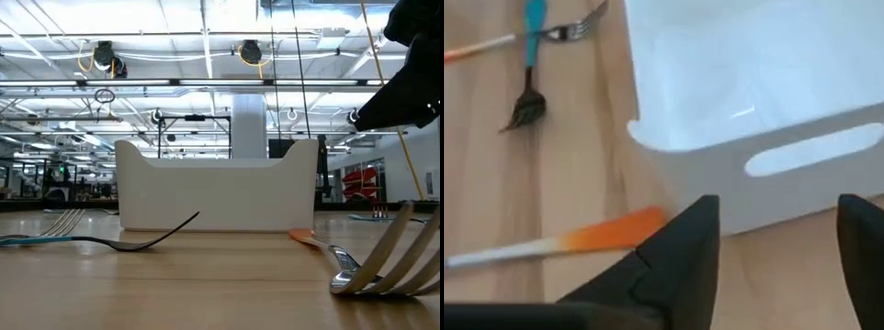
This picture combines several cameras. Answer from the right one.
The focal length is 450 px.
am i right that the white bin located at (x=773, y=65) is further from camera than the surface at (x=536, y=292)
Answer yes or no.
yes

Could you check if the surface at (x=625, y=121) is closer to the camera than 0.5 meters? Answer yes or no.
yes

Give me the range from the camera to the surface at (x=574, y=235).
0.241 meters from the camera.

What distance is there between the white bin located at (x=773, y=65) and the surface at (x=574, y=235)?
The distance is about 0.157 meters.

Find the depth of the surface at (x=740, y=46).
It's 0.297 meters away.

Can you tell how far the surface at (x=476, y=57) is from the camera?
0.361 meters, roughly.

